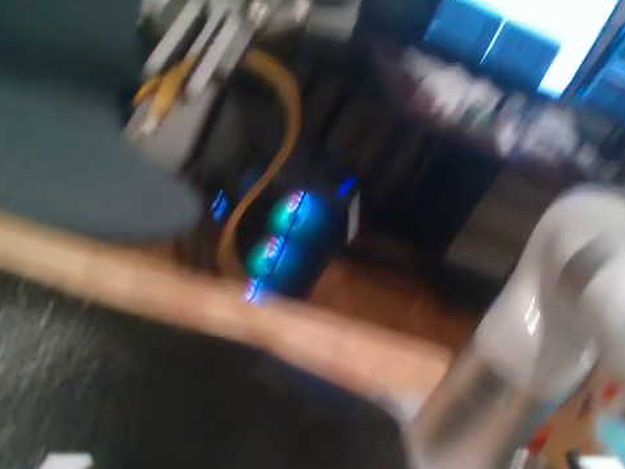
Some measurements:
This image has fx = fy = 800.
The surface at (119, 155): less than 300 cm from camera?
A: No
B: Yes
B
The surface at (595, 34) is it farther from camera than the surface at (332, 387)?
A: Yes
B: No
A
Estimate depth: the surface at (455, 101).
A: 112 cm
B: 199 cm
B
